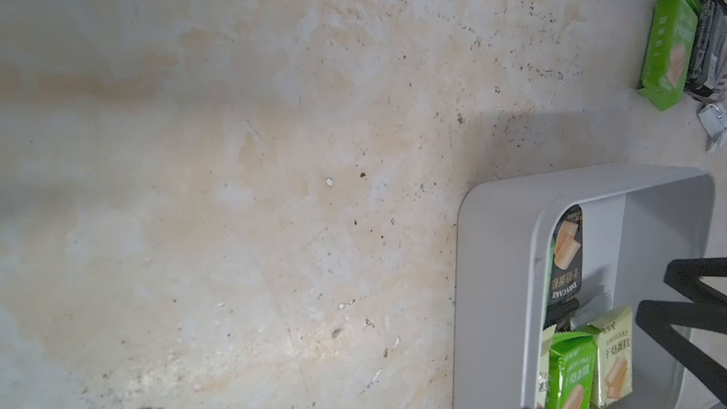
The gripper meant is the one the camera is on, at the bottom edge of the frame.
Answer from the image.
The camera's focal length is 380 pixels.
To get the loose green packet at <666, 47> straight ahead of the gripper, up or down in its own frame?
up

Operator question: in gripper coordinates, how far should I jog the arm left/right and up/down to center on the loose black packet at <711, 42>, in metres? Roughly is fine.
right: 0.32; up: 0.05

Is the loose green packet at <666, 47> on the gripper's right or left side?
right

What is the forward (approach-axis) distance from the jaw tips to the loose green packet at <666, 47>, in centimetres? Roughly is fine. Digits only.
23

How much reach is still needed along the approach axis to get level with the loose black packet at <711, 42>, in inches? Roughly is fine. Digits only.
10

